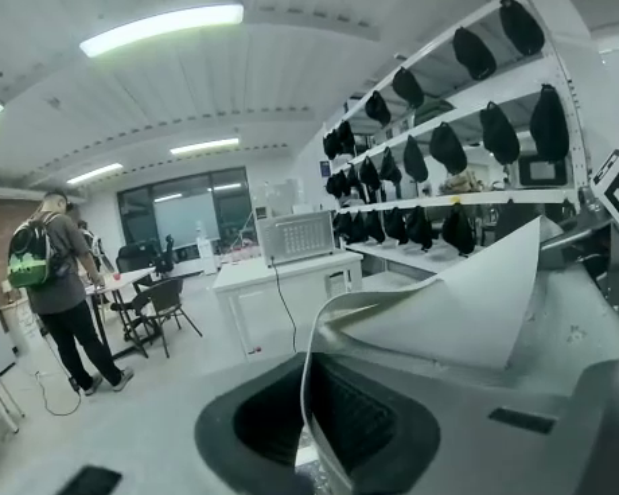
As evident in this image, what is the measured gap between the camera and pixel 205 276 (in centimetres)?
436.2

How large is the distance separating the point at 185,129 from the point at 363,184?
3.013 m

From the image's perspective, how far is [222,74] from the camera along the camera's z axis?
192.2 cm

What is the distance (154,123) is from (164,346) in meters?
3.205

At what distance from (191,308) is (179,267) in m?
2.508

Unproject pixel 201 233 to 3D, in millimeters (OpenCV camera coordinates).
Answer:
(-2590, -350, 4513)

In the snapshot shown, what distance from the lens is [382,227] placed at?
60.26 inches

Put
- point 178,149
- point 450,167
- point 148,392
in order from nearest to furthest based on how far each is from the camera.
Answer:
point 450,167 → point 148,392 → point 178,149

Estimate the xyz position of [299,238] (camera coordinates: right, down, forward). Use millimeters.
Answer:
(-57, -49, 1131)

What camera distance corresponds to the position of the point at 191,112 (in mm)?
2532

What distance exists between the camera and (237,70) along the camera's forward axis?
1924 mm

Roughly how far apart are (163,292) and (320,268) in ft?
4.879

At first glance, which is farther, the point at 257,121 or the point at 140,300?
the point at 257,121

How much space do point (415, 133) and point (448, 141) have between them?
0.280 m

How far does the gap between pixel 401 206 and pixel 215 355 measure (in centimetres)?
189.1

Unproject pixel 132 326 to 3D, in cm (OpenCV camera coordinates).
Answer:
(-166.6, 73.1, 146.8)

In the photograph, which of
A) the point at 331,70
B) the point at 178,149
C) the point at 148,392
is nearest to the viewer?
the point at 148,392

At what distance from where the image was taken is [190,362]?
4.764ft

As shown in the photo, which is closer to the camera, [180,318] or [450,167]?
[450,167]

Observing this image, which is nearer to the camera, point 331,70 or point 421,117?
point 421,117

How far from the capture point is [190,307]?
269.2 cm

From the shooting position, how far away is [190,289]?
136.99 inches

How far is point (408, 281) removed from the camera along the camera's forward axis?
206.4 cm
